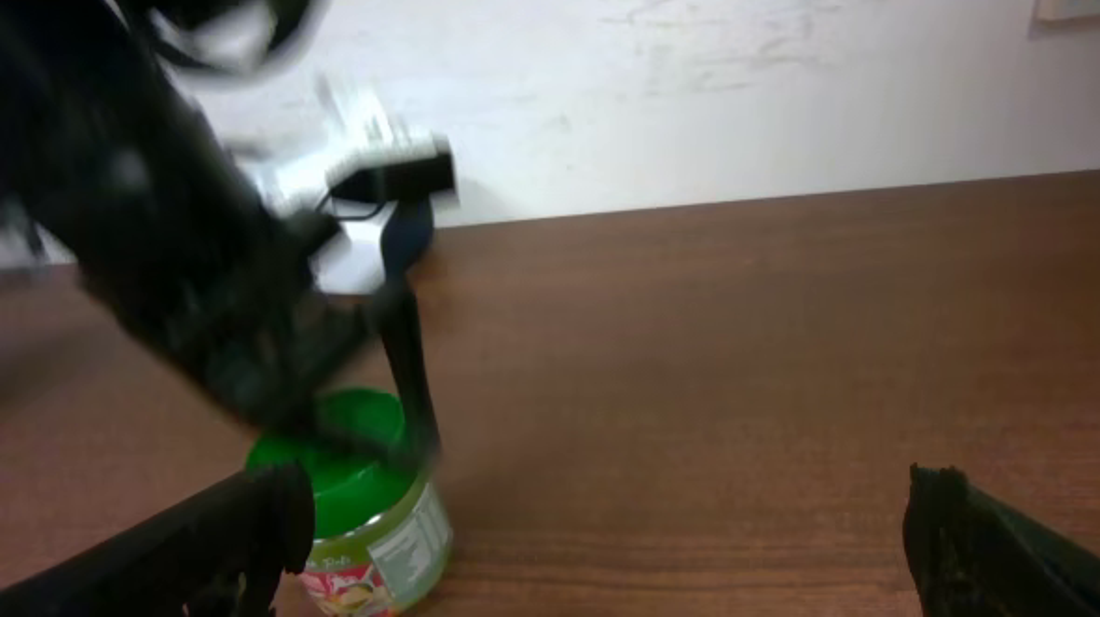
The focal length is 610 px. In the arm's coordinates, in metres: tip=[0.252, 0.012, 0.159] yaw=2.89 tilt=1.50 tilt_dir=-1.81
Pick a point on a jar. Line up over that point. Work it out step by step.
Jar: at (383, 532)
Where the gripper would land: below the image
Gap right in the image ≈ -0.103 m
Gap up in the image ≈ 0.096 m
Image right, in the arm's axes = (cos(yaw), sin(yaw)) = (cos(2.89), sin(2.89)) = (-0.969, 0.249)
Image up, in the arm's axes = (-sin(yaw), cos(yaw)) = (-0.249, -0.969)
Move = gap right × image right + gap up × image up = -0.103 × (-0.969, 0.249) + 0.096 × (-0.249, -0.969) = (0.076, -0.119) m
New position = tip + move = (0.252, 0.012) + (0.076, -0.119) = (0.328, -0.107) m
Length of the move = √(0.076² + (-0.119)²) = 0.141 m
Lined up before the move (within 0.02 m)? 0.141 ≥ 0.02, so no
